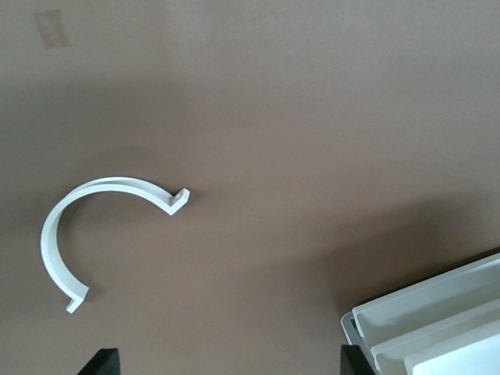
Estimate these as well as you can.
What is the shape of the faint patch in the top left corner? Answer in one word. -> Rectangle
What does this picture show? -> A curved white plastic piece lies on a plain brown surface, with part of some white trays or containers at the lower right and dark gripper tips at the bottom edge.
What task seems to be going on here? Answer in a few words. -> Possibly picking up an object
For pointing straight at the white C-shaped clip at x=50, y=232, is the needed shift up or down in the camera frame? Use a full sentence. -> The gripper, to aim squarely at the white C-shaped clip at x=50, y=232, must move in the image up.
